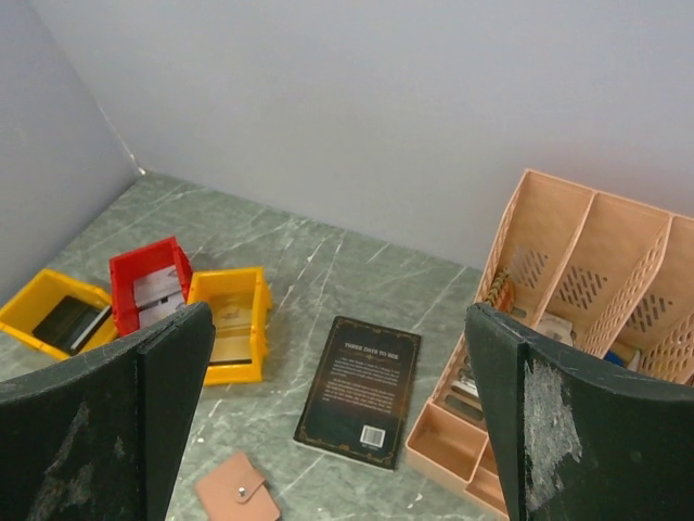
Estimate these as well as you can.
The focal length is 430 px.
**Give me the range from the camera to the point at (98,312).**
29.9 in

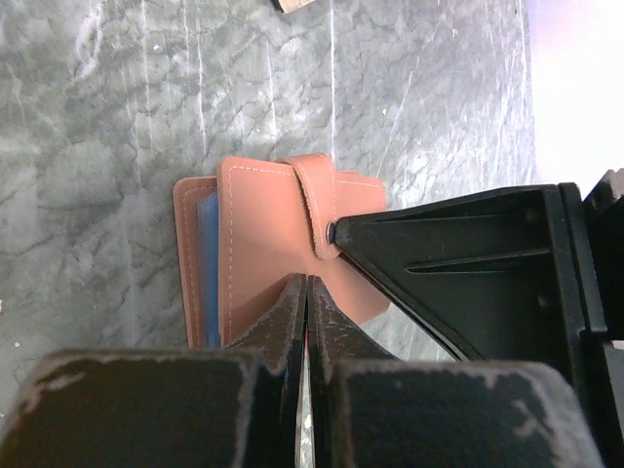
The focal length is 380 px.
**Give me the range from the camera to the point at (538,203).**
4.9 in

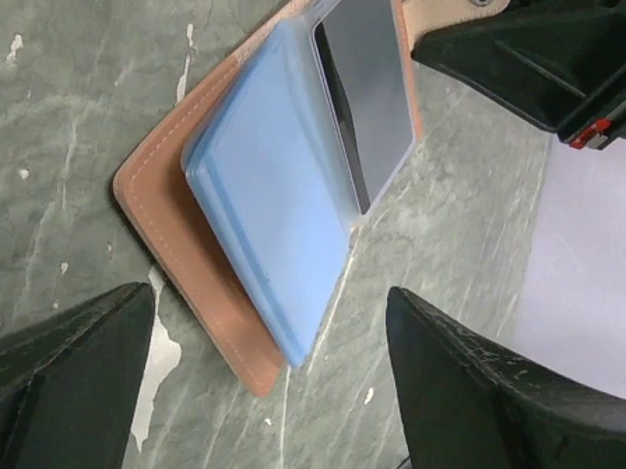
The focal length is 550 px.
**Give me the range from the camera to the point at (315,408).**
10.1 in

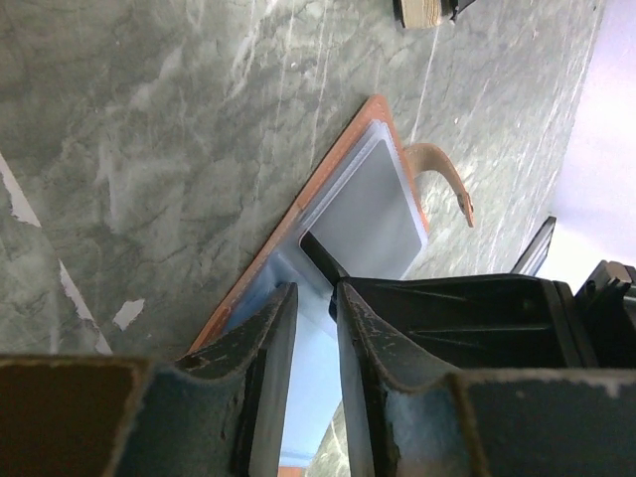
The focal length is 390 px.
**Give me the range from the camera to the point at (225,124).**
4.4 in

